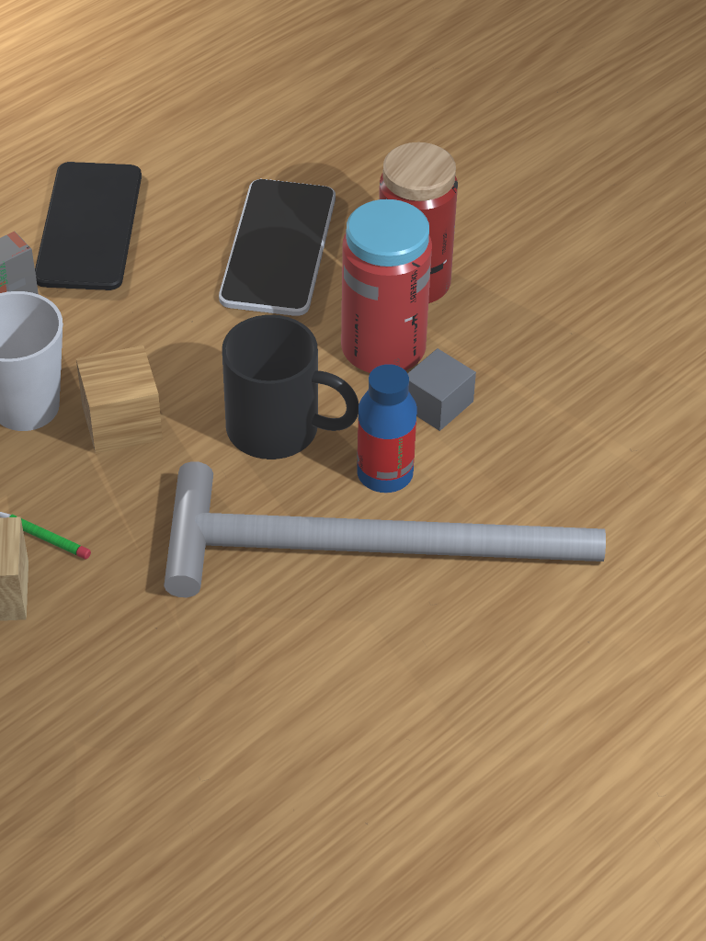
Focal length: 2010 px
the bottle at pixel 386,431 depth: 5ft
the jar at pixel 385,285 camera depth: 5ft
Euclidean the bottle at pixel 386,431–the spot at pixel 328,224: 1ft
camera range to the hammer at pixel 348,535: 5ft
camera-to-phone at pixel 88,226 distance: 6ft
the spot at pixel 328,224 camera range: 6ft
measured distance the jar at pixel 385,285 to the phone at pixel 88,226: 1ft
